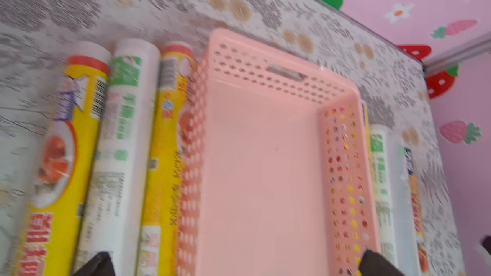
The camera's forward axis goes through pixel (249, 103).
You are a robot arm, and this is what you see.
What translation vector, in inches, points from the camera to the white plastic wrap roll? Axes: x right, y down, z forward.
(-4.4, 3.5, 8.7)
